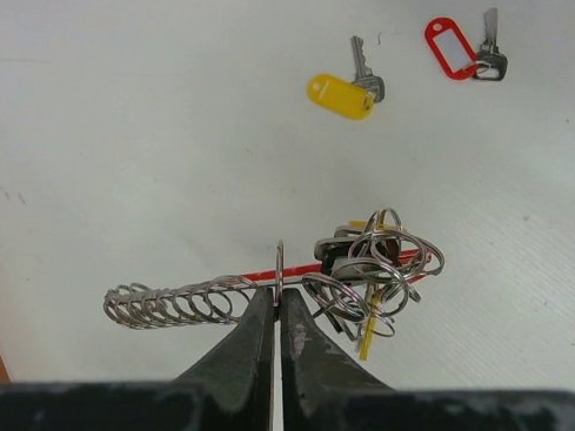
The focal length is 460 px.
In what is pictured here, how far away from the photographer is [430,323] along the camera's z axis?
0.979ft

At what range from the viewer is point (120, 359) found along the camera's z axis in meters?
0.326

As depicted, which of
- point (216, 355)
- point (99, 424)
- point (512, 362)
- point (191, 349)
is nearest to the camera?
point (99, 424)

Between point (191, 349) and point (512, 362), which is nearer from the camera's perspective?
point (512, 362)

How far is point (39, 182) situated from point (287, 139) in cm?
19.7

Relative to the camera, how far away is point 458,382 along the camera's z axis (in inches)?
11.45

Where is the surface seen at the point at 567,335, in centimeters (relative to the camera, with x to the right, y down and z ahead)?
(17.7, 7.6, 28.5)

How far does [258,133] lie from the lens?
13.18 inches

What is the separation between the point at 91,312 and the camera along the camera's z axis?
1.096 feet

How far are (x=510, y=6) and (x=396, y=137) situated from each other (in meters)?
0.120

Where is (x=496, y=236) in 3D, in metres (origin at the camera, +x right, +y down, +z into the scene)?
(0.137, 0.014, 0.300)

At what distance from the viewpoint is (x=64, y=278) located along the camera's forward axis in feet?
1.120

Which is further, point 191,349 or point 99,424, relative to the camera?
point 191,349

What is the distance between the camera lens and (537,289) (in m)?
0.292

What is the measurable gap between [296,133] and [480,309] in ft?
0.564

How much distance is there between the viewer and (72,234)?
1.134 ft

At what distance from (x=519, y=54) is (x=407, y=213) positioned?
5.19 inches

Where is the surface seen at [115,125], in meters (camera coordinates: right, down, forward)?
(-0.132, -0.069, 0.353)

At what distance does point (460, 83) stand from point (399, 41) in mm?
52

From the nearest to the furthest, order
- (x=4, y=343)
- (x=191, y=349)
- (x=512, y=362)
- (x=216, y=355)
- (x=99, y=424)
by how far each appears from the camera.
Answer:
(x=99, y=424) < (x=216, y=355) < (x=512, y=362) < (x=191, y=349) < (x=4, y=343)

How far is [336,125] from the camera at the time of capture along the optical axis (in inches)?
12.87

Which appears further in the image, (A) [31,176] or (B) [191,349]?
(A) [31,176]

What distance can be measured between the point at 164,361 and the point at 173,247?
0.268 feet
